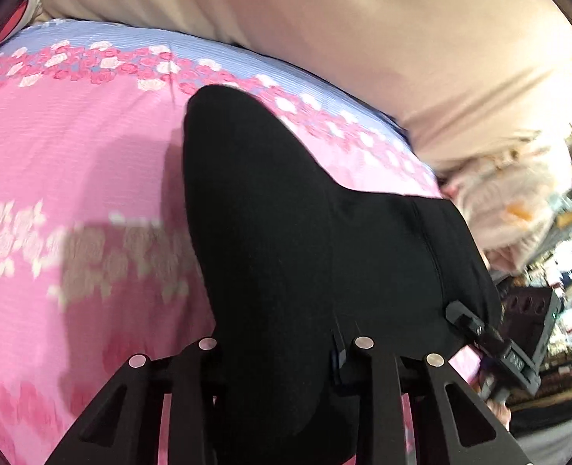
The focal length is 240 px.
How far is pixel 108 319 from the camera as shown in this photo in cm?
11.0

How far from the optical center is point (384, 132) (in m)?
0.515

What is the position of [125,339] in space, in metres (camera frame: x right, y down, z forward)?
(-0.099, 0.065, 0.112)

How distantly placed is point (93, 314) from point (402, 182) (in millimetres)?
523

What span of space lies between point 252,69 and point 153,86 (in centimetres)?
19.0

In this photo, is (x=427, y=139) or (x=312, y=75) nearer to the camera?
(x=312, y=75)

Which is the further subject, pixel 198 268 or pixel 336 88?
pixel 336 88

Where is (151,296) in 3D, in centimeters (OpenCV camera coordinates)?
(-8.8, 4.1, 13.4)

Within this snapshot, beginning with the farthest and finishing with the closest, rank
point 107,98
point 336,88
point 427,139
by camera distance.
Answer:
point 427,139, point 336,88, point 107,98

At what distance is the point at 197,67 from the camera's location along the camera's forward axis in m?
0.264

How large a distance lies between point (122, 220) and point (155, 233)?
28 millimetres

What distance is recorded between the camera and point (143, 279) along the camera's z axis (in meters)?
0.135

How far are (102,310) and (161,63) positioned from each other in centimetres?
31.0

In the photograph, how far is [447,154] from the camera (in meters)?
0.562

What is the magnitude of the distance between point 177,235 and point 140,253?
1.23 inches

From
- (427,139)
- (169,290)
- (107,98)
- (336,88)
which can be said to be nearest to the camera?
(169,290)

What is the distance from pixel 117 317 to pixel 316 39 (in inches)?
17.76

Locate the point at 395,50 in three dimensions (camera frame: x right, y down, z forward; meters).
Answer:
(0.190, -0.321, 0.293)

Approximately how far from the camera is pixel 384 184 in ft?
1.286

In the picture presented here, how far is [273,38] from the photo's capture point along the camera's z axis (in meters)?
0.312

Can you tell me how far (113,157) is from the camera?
15.4 cm

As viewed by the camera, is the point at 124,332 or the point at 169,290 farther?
the point at 169,290

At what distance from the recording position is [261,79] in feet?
1.083
